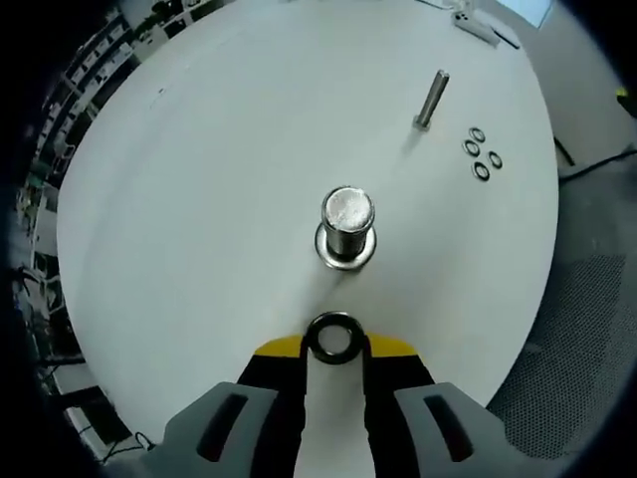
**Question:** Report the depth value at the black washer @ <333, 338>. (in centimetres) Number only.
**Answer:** 12.8

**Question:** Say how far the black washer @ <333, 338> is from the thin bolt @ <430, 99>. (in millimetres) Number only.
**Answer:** 187

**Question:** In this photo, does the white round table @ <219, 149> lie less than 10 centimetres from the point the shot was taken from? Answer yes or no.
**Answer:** No.

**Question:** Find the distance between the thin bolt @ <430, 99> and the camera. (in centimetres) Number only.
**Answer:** 12.1

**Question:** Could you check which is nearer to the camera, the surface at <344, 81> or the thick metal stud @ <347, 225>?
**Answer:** thick metal stud @ <347, 225>

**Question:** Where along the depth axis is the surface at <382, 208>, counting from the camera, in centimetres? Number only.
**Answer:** 14.2

